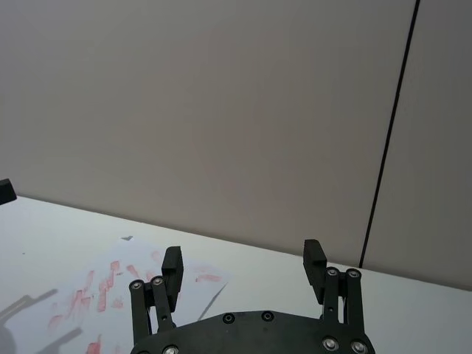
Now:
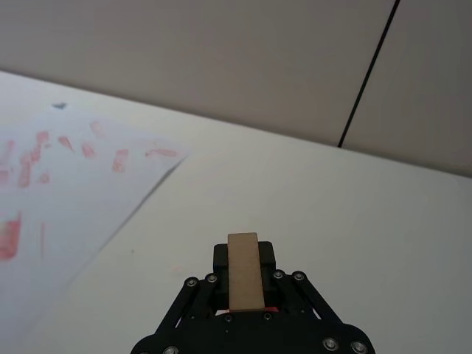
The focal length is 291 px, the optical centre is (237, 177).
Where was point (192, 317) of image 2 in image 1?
on the gripper
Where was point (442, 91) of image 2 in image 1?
[438, 219]
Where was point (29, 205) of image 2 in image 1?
[107, 328]
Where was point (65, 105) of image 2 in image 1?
[131, 237]
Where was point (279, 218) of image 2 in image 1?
hidden
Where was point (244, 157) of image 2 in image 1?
[277, 280]
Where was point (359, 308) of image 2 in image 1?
out of view
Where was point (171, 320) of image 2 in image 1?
on the gripper
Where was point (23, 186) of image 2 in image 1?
[101, 310]
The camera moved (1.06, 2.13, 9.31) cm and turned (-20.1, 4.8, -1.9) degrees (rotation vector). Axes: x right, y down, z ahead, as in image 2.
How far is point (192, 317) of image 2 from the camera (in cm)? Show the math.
Match in image 1: it moves with the camera, so can't triangulate
Depth by eye ≈ 11.6 cm
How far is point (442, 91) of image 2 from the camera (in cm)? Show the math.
Match in image 1: (438, 219)
Lens distortion: small
Corrected for the turn = (438, 219) rotated by (20.1, -4.8, 1.9) degrees = (405, 122)
Shift in x = 405 − 442 = -37 px
Pixels from centre = 405 − 237 = 168 px
Depth = (focal length × move right − pixels from centre × move ahead) ÷ shift = (291 × 1.06 − 168 × 9.31) ÷ (-37) = (308.46 − 1564.08) ÷ (-37) = -1255.62 ÷ (-37) = 33.9 cm
